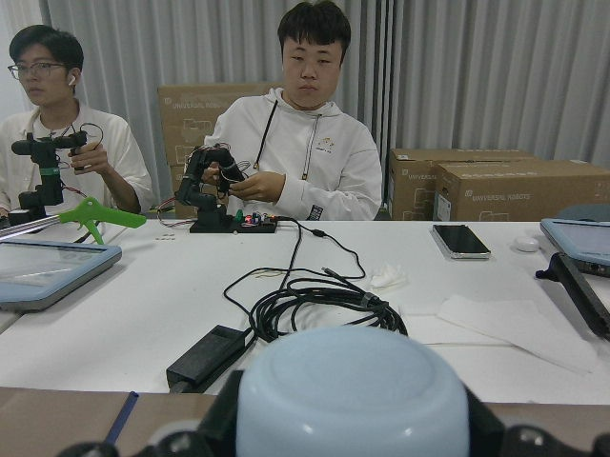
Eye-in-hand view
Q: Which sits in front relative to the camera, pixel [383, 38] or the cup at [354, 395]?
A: The cup at [354, 395].
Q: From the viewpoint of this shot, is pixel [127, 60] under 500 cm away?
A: Yep.
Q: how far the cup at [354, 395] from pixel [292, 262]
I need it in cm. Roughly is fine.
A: Roughly 76 cm.
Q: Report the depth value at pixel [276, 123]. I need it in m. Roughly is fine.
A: Roughly 1.34 m.
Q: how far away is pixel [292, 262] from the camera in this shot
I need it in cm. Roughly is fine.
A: Roughly 87 cm.
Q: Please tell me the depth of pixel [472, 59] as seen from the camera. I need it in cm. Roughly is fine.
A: Roughly 304 cm.
